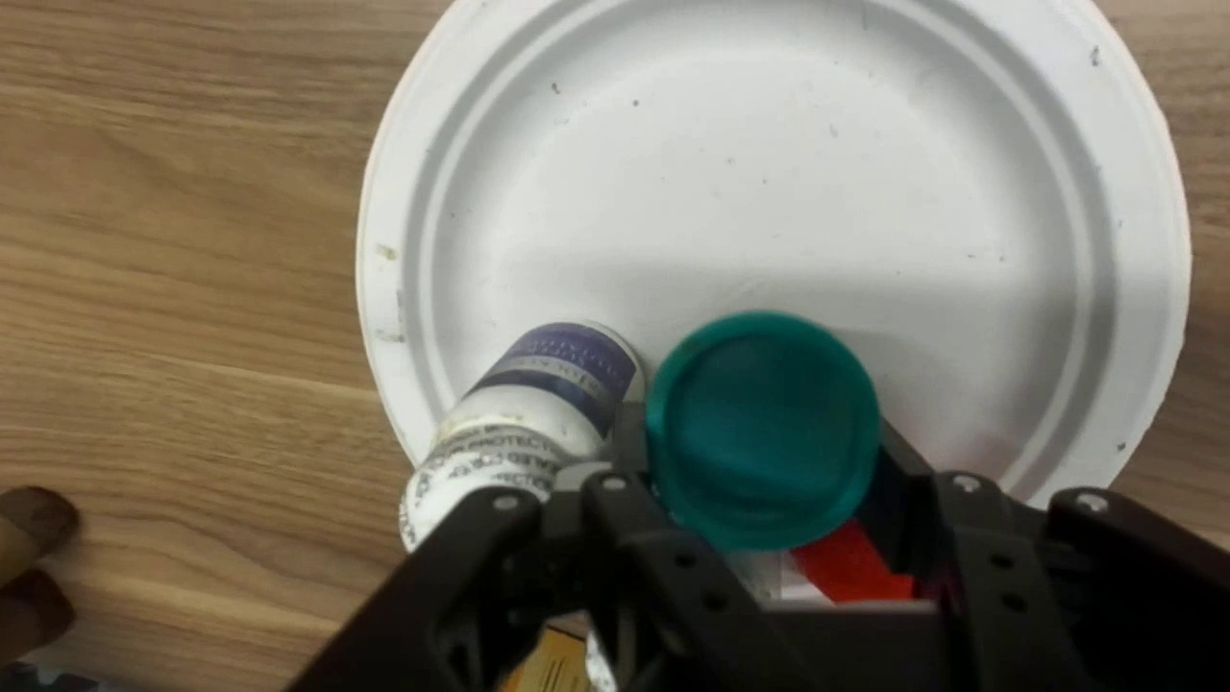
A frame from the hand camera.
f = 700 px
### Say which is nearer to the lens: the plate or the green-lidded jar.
The green-lidded jar is nearer the lens.

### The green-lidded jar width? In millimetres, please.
49 millimetres, roughly.

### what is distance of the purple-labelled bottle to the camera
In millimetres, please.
167 millimetres.

